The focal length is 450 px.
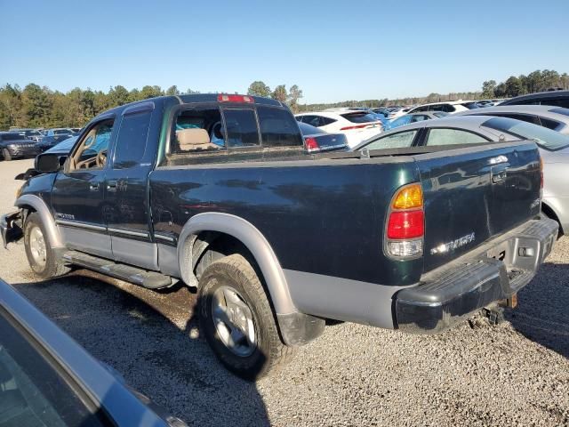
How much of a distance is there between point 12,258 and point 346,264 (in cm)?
594

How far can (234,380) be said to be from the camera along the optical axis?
10.7 ft

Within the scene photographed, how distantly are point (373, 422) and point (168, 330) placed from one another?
2080 mm

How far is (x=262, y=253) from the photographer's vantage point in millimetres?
2848

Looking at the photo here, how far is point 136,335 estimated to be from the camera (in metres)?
3.99

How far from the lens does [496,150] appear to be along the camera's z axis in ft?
10.1

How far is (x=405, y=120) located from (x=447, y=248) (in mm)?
14842

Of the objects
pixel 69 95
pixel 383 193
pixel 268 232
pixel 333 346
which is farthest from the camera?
pixel 69 95

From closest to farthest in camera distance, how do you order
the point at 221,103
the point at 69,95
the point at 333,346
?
the point at 333,346, the point at 221,103, the point at 69,95

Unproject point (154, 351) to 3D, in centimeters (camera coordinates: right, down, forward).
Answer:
(-106, 112, 370)

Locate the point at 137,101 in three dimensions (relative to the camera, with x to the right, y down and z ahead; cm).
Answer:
(-138, -104, 425)

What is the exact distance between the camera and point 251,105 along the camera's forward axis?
15.2ft

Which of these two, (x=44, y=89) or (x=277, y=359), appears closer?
(x=277, y=359)

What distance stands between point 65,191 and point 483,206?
4047mm

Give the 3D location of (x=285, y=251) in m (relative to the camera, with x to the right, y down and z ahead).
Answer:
(0.01, 0.23, 2.76)

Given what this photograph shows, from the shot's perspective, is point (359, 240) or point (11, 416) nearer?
point (11, 416)

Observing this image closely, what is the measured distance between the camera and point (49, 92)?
62.1 metres

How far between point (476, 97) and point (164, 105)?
54711 millimetres

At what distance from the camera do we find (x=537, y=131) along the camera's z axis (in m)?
5.69

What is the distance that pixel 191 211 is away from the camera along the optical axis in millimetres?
3324

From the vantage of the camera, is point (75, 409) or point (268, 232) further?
point (268, 232)

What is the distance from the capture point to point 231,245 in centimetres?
355

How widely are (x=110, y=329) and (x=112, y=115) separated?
6.69ft
